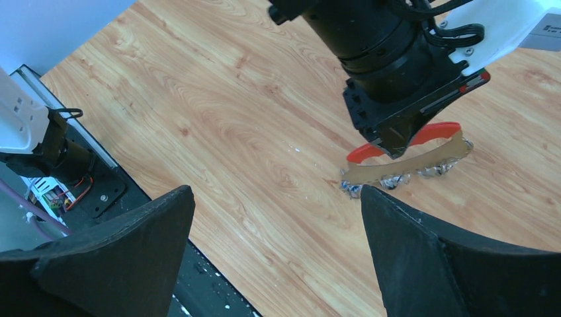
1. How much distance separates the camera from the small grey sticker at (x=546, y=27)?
roughly 17.9 centimeters
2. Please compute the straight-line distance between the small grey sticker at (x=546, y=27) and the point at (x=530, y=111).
roughly 33.4 centimeters
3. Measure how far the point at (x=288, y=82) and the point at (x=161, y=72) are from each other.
roughly 25.0 centimeters
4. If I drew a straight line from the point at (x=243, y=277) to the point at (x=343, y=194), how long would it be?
roughly 18.4 centimeters
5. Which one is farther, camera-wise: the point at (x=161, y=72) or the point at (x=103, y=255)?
the point at (x=161, y=72)
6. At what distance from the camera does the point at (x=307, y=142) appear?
roughly 45.7 centimeters
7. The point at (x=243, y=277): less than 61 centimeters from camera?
yes
